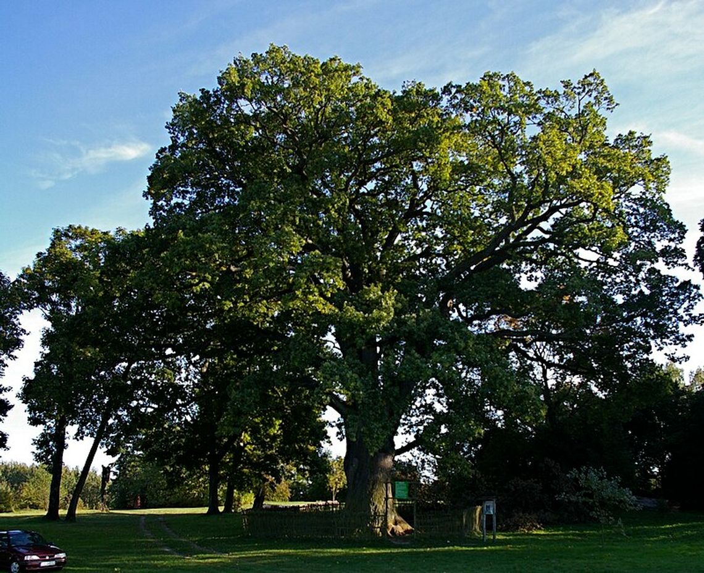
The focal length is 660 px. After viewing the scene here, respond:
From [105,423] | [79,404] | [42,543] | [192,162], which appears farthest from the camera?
[105,423]

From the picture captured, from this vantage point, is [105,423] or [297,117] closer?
[297,117]

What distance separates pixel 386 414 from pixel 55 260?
30.3 metres

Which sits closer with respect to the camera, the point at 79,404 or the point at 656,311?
the point at 656,311

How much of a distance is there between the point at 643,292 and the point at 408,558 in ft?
44.6

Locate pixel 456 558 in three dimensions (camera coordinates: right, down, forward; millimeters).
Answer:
(3213, 8349, 20359)

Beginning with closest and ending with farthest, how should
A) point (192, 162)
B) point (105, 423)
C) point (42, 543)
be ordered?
1. point (42, 543)
2. point (192, 162)
3. point (105, 423)

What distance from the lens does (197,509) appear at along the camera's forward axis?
63.5 meters

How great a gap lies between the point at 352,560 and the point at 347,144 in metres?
14.6

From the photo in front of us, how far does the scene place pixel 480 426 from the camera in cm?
2330

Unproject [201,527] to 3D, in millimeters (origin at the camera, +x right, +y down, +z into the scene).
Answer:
(-8168, 13099, 36031)

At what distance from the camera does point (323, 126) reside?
25234mm

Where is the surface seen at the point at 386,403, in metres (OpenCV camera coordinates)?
(1.20, 4.01, 22.75)

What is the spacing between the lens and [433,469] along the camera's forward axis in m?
30.8

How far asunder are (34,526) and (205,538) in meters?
15.7

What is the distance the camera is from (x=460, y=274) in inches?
1073

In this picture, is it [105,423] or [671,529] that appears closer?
[671,529]

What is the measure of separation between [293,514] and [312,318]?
837cm

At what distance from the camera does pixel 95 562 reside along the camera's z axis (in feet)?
69.8

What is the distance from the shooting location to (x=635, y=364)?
86.0ft

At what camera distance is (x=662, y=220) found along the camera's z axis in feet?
84.6

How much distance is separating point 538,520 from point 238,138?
879 inches

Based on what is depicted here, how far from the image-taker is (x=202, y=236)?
22562mm
